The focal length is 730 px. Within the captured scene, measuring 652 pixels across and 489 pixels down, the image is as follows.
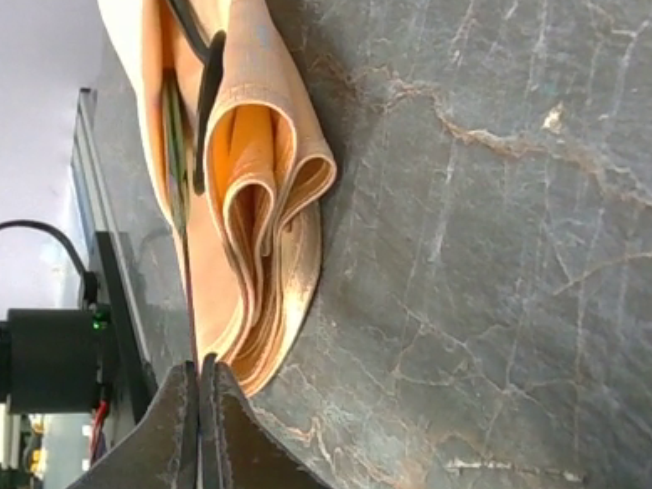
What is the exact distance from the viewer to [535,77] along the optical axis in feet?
0.424

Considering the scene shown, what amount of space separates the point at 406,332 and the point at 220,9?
0.126m

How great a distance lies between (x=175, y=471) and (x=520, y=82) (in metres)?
0.088

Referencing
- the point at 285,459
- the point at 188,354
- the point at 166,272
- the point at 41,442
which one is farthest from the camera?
the point at 41,442

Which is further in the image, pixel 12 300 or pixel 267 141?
pixel 12 300

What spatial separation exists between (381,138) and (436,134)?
0.021 metres

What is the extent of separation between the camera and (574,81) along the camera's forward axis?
0.398 ft

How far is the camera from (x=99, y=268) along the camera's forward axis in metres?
0.454

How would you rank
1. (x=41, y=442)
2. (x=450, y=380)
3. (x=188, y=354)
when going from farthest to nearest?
(x=41, y=442), (x=188, y=354), (x=450, y=380)

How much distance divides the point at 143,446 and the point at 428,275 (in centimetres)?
7.6

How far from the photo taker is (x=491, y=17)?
14.0 cm

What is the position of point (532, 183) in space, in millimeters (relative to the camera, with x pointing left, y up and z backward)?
(-33, 10, -128)

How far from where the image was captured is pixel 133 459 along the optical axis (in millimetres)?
89

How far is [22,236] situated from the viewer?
69.8cm

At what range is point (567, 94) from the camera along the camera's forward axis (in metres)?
0.123

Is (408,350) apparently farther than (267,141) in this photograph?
No

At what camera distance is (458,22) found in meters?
0.149

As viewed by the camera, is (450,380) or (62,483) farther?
(62,483)

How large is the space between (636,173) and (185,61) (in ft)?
0.659

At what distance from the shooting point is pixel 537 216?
0.126 m

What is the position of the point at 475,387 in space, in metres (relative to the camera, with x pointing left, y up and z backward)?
(-0.027, -0.027, -0.138)

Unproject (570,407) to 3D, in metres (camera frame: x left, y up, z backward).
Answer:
(-0.037, -0.025, -0.117)

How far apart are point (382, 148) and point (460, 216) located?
34mm
